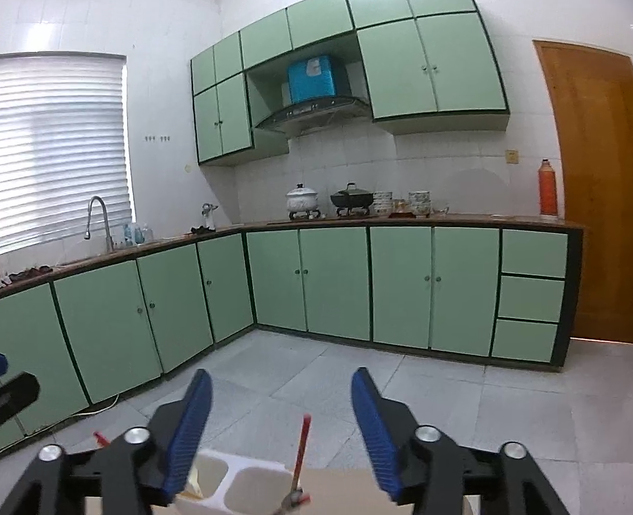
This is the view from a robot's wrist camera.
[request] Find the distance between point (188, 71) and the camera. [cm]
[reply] 229.9 centimeters
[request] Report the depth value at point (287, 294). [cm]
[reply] 211.5 centimeters
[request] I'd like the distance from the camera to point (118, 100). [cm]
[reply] 177.0 centimeters
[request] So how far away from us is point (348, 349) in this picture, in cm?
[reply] 188.8 centimeters
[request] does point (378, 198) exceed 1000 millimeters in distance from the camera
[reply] yep
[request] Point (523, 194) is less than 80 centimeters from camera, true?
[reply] nope
